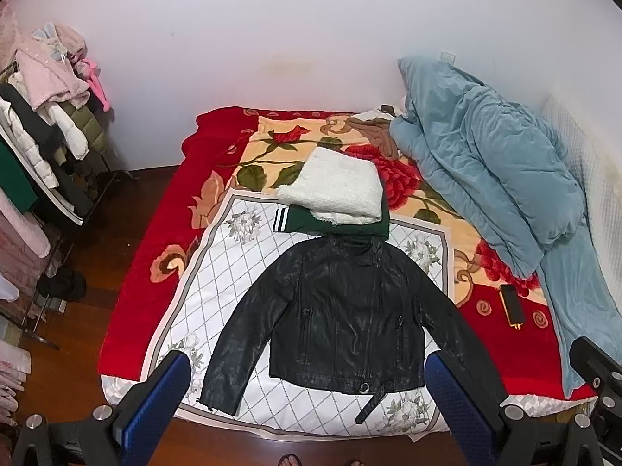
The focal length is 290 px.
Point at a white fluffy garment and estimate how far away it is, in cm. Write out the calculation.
Location: (341, 189)
Edge pixels: (298, 177), (381, 201)
Apparent size = √((381 - 298)² + (201 - 177)²) = 86 px
Real size ≈ 26.2 cm
Distance from the camera = focal length × real size / apparent size = 290 × 26.2 / 86 = 88.3 cm
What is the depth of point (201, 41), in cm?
98.5
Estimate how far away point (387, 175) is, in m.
1.035
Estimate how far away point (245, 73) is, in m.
1.152
